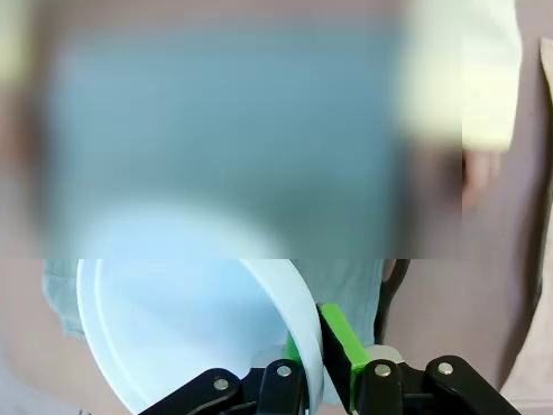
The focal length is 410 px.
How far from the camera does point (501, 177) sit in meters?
0.334

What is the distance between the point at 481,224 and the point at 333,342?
282mm

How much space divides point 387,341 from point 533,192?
202 mm

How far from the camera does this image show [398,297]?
0.367 metres

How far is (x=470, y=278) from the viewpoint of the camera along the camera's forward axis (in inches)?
13.74

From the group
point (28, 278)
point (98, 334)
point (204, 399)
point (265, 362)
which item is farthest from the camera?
point (28, 278)

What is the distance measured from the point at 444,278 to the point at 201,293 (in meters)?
0.269

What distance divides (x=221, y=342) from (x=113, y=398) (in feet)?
1.307

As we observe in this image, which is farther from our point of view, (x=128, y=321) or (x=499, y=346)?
(x=499, y=346)

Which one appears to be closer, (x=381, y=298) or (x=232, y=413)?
(x=232, y=413)

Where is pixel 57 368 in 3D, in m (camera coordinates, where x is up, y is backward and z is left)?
(-0.223, -0.487, 0.312)

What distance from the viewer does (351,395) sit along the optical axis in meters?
0.107

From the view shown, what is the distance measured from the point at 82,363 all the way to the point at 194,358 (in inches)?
15.58

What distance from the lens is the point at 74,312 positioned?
1.445 feet

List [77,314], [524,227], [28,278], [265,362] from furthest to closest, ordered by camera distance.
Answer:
1. [28,278]
2. [77,314]
3. [524,227]
4. [265,362]

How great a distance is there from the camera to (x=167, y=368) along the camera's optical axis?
175 mm

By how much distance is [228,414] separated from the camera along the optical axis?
0.096 metres

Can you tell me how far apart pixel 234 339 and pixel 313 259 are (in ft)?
0.700

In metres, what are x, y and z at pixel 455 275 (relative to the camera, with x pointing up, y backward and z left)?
(-0.064, -0.352, -0.167)

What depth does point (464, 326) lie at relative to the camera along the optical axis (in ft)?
1.159

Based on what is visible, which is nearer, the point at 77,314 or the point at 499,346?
the point at 499,346

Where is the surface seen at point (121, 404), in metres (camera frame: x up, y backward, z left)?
(-0.253, -0.463, 0.206)

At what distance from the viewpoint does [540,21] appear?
31.0 cm
